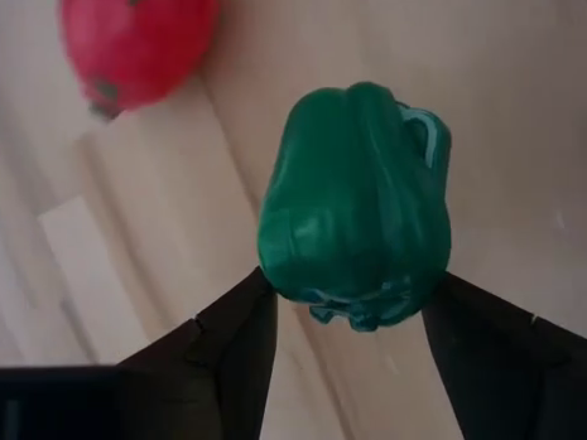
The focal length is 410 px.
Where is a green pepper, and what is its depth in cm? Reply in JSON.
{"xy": [355, 233], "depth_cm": 8.3}
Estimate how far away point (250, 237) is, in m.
0.187
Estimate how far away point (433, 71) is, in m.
0.145
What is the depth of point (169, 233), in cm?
20.2
